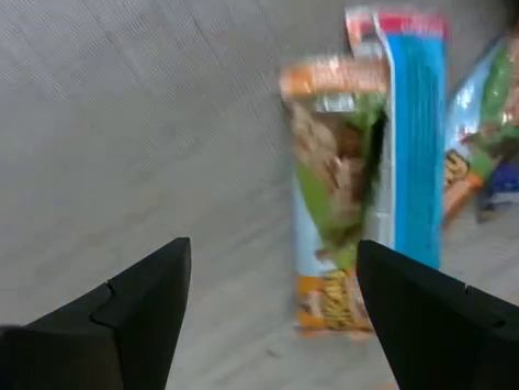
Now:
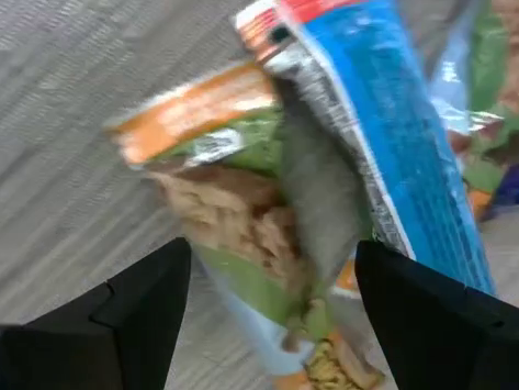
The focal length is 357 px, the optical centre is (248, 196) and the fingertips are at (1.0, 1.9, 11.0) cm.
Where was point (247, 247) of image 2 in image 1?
[325, 174]
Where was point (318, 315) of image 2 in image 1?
[346, 252]
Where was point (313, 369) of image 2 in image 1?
[327, 283]
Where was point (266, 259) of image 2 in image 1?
[332, 187]
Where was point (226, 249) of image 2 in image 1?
[312, 169]
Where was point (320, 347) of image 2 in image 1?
[339, 273]
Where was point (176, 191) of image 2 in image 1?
[300, 118]
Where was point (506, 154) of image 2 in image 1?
[498, 151]
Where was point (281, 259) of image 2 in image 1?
[342, 193]
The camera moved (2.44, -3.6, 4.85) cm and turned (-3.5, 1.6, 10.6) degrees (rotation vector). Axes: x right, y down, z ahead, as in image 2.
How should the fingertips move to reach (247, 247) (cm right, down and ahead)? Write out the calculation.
Same point in image 1: (325, 174)
Lens distortion: small
Corrected for the turn = (325, 174) rotated by (3.5, -1.6, -10.6) degrees = (308, 139)
Parallax in y = 139 − 247 = -108 px
Pixels from centre = 139 − 196 = -57 px
Depth = (focal length × move down − pixels from centre × move ahead) ÷ parallax = (357 × (-3.6) − (-57) × 4.85) ÷ (-108) = (-1285.2 − (-276.45)) ÷ (-108) = -1008.75 ÷ (-108) = 9.3 cm
Right of the camera = (x − centre x) × depth ÷ focal length = (247 − 248) × 9.3 ÷ 357 = 0.0 cm
Down from the camera = (y − centre y) × depth ÷ focal length = (247 − 196) × 9.3 ÷ 357 = 1.3 cm
Offset = (right, down, depth) − fingertips = (0.0, 1.3, 9.3) − (1.0, 1.9, 11.0) = (-1.0, -0.6, -1.7) cm
Between the fingers? maybe
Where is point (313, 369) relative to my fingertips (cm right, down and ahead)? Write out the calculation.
Same point in image 1: (327, 283)
Lens distortion: small
Corrected for the turn = (327, 283) rotated by (3.5, -1.6, -10.6) degrees = (328, 245)
Parallax in y = 245 − 369 = -124 px
Pixels from centre = 245 − 196 = 49 px
Depth = (focal length × move down − pixels from centre × move ahead) ÷ parallax = (357 × (-3.6) − 49 × 4.85) ÷ (-124) = (-1285.2 − 237.65) ÷ (-124) = -1522.85 ÷ (-124) = 12.3 cm
Right of the camera = (x − centre x) × depth ÷ focal length = (313 − 248) × 12.3 ÷ 357 = 2.2 cm
Down from the camera = (y − centre y) × depth ÷ focal length = (369 − 196) × 12.3 ÷ 357 = 6.0 cm
Offset = (right, down, depth) − fingertips = (2.2, 6.0, 12.3) − (1.0, 1.9, 11.0) = (1.2, 4.1, 1.3) cm
Between the fingers? no
